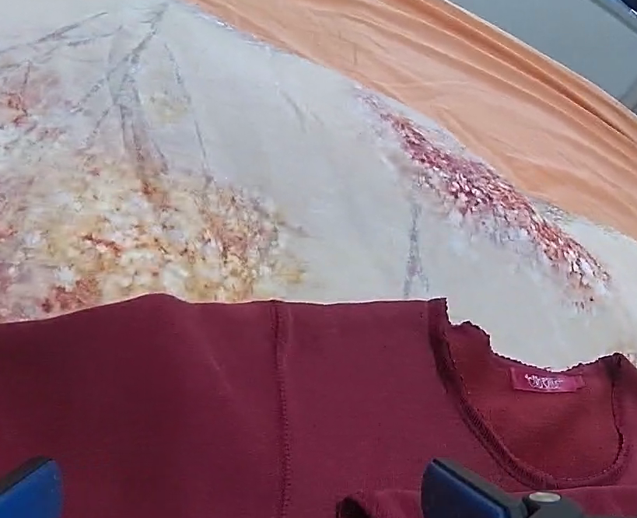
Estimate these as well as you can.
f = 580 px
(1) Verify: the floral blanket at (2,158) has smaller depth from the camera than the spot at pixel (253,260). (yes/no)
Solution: yes
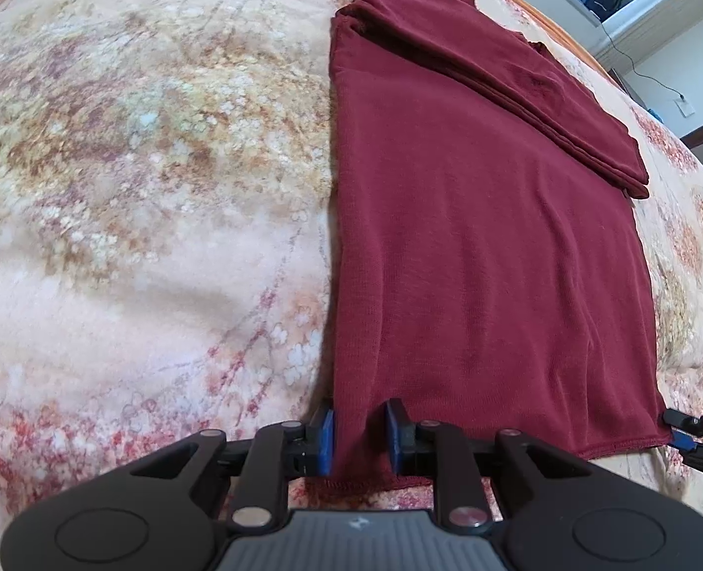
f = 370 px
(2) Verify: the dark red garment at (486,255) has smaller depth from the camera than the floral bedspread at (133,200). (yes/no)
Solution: no
